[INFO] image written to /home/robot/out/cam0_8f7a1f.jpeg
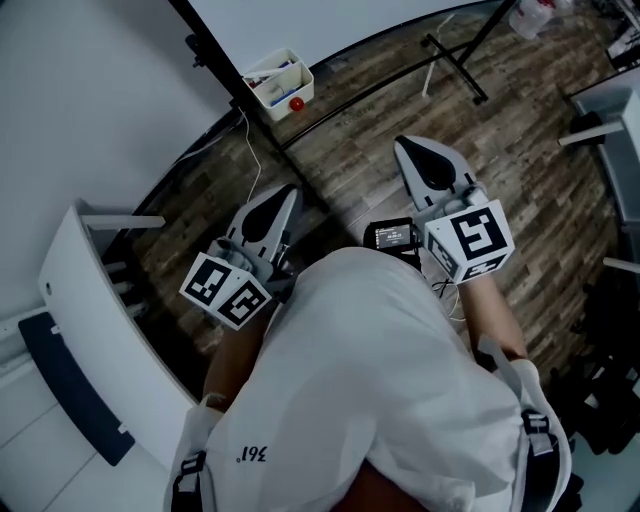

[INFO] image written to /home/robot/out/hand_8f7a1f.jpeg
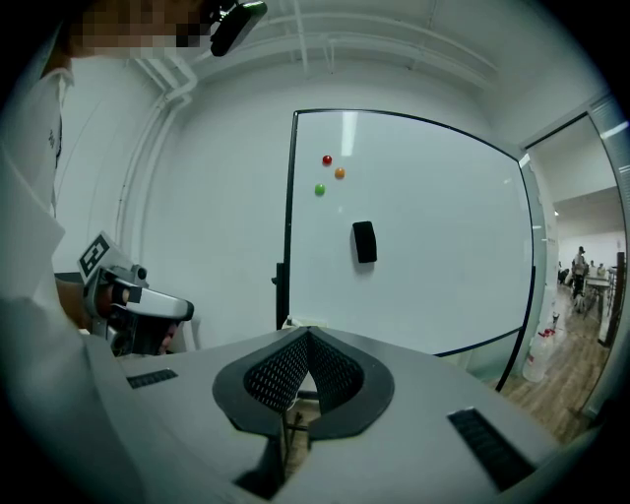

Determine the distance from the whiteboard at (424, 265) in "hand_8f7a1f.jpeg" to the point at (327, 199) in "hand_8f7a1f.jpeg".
Roughly 12.5 inches.
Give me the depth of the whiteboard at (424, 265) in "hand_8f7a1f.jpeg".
Roughly 13.5 inches.
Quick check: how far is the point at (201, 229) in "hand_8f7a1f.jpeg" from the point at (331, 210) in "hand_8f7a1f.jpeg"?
Roughly 43.3 inches.
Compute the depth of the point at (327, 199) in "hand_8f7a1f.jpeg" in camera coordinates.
Roughly 15.2 inches.
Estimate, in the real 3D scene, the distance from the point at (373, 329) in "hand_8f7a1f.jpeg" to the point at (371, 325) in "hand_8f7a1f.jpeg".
Roughly 0.5 inches.
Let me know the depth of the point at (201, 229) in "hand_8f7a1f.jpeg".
Roughly 38.8 inches.
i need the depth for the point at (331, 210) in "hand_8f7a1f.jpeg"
Roughly 15.0 inches.
